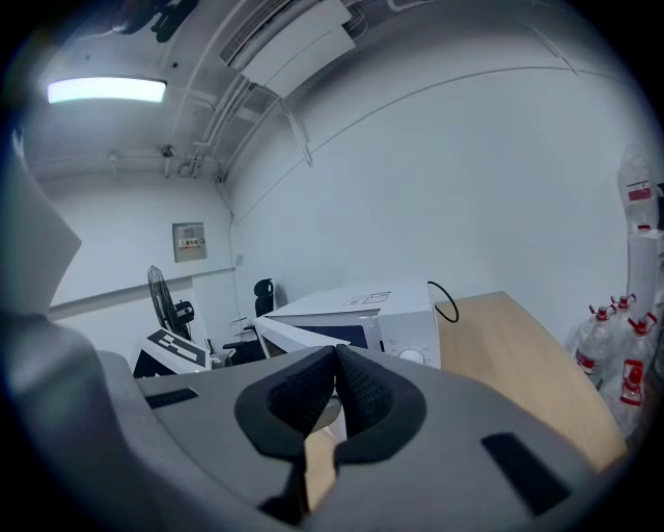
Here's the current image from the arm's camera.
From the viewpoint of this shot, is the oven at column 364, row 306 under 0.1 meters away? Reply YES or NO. NO
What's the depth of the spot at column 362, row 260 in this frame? From the viewpoint of this photo, the spot at column 362, row 260 is 1.18 meters away.
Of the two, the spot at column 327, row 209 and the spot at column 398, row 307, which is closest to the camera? In the comparison between the spot at column 327, row 209 and the spot at column 398, row 307, the closer to the camera is the spot at column 398, row 307.
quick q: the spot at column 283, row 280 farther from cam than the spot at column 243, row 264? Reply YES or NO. NO
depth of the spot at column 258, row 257 The depth of the spot at column 258, row 257 is 1.98 meters.
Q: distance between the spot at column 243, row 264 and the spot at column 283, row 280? The Euclidean distance from the spot at column 243, row 264 to the spot at column 283, row 280 measures 0.99 meters.
